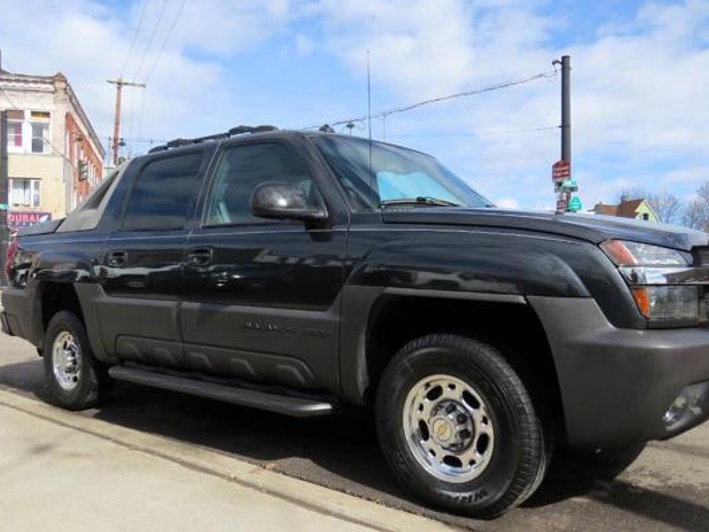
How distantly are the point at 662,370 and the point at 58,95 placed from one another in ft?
128

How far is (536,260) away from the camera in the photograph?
10.0 feet

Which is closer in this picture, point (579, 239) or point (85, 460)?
point (579, 239)

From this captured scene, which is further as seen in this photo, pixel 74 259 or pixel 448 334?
pixel 74 259

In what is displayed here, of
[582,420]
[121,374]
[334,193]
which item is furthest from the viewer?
[121,374]

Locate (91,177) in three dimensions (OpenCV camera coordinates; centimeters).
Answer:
(-1874, -632, 5130)

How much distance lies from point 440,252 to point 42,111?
3799cm

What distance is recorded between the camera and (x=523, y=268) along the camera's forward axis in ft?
10.1

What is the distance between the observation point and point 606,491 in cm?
370

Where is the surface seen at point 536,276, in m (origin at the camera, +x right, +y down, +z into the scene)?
(0.78, 0.05, 3.04)

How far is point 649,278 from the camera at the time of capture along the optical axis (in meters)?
2.93

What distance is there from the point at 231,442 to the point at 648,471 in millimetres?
2569

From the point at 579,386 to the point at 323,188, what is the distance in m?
1.75

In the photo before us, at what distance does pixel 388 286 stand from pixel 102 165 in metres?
63.1

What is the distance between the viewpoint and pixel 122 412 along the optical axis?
5670mm

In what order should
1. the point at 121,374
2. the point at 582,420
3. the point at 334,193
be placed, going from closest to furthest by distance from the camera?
the point at 582,420, the point at 334,193, the point at 121,374

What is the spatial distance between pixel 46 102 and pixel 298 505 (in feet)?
125

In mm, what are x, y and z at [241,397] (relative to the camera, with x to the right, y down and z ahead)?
(-641, 748, 4081)

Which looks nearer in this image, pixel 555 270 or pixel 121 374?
pixel 555 270

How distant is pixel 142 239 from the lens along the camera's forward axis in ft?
16.0

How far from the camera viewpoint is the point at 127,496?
11.9ft

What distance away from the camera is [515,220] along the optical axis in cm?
321

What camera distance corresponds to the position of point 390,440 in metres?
3.49
